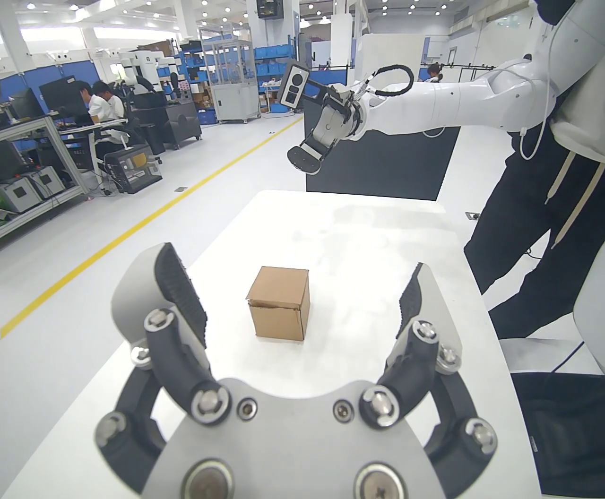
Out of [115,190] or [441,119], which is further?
[115,190]

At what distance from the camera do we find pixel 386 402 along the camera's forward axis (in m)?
0.06

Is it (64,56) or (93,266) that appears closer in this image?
(93,266)

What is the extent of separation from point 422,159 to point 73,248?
252.5 centimetres

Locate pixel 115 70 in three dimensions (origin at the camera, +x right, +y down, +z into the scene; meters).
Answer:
(-4.431, -4.474, 5.093)

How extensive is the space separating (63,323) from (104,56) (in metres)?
7.04

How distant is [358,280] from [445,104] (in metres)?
0.38

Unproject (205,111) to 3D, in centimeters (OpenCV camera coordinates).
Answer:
(-230.8, -361.1, 567.3)

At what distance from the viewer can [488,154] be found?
2894 millimetres

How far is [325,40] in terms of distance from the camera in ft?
20.70

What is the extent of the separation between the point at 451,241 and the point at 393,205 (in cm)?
20.2

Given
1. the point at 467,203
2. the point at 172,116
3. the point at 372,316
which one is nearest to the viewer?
the point at 372,316

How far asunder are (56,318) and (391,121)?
73.27 inches

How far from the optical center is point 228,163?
3.07m

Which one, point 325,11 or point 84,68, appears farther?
point 325,11

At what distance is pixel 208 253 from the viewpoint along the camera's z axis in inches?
21.66

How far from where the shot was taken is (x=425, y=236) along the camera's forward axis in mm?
551

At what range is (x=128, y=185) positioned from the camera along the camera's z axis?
244.5 cm

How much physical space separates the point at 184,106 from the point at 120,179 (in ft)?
7.58

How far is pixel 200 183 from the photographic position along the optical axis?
8.471 ft

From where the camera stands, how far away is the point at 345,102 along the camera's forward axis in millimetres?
333

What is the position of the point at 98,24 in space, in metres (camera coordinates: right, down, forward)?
(-4.555, -5.251, 4.497)

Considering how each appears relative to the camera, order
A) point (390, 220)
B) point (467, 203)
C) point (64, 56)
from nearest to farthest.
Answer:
point (390, 220), point (467, 203), point (64, 56)
